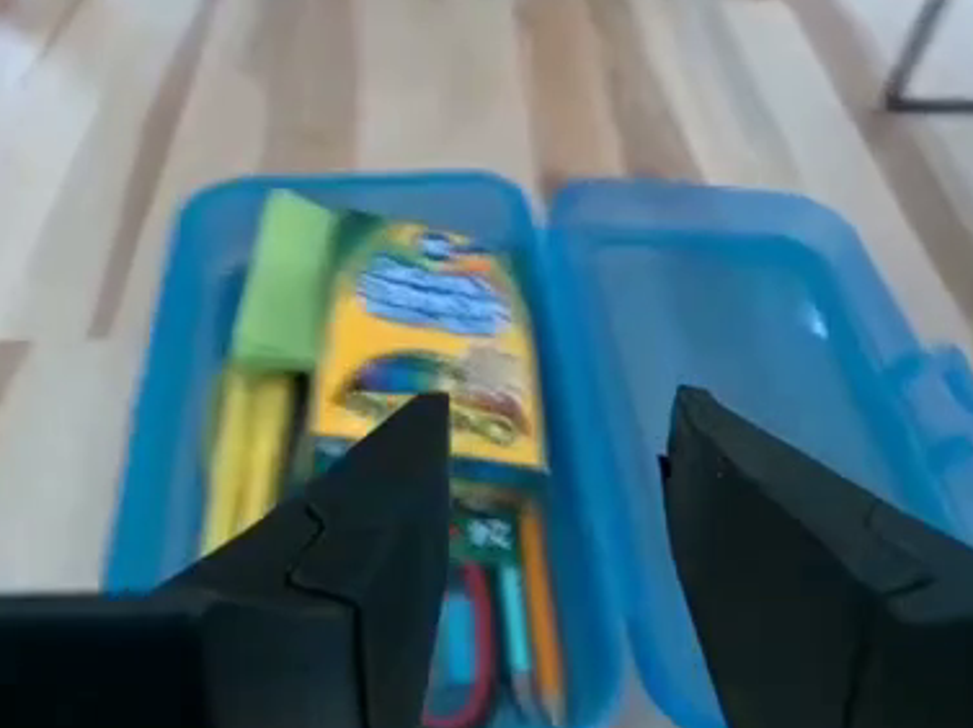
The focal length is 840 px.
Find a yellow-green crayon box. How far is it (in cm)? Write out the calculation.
Location: (427, 311)
Endpoints: (325, 331), (534, 363)
Apparent span = sqrt((534 - 325)**2 + (363 - 331)**2) = 211 px
Real span ~ 6.8 cm
Depth = focal length * real span / apparent span = 840 * 6.8 / 211 = 27.1 cm
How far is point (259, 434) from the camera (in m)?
0.29
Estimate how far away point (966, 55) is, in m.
0.50
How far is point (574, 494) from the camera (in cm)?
26.1
